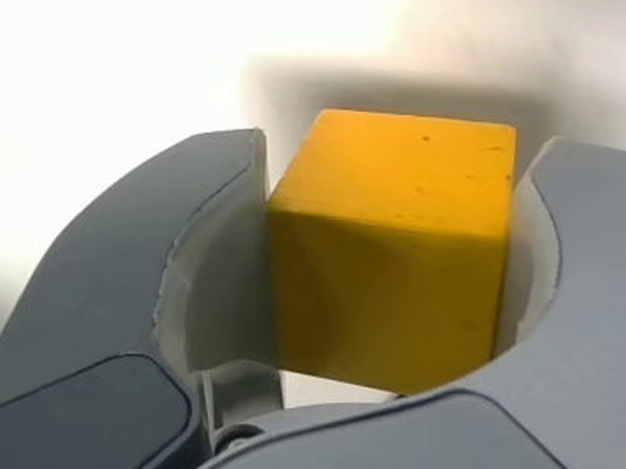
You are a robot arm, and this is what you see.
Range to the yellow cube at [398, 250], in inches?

~4.2 inches

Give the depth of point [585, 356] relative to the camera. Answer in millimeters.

~68 millimeters

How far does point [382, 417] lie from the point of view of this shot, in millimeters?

~63 millimeters

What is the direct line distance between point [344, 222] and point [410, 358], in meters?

~0.028 meters

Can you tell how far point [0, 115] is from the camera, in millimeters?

~218 millimeters

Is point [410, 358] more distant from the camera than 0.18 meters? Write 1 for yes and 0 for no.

0

